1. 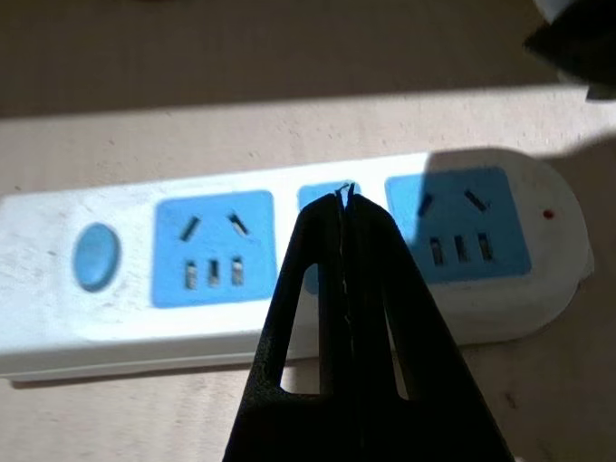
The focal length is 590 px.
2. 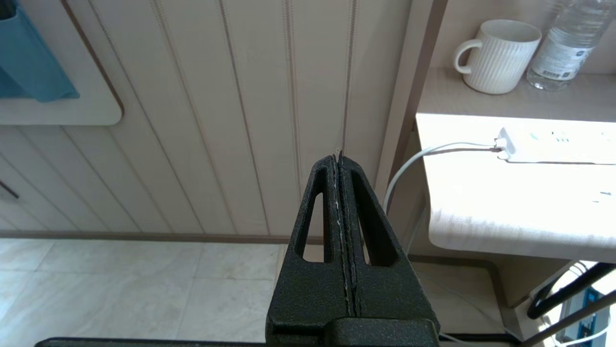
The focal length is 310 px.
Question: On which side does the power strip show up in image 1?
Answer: left

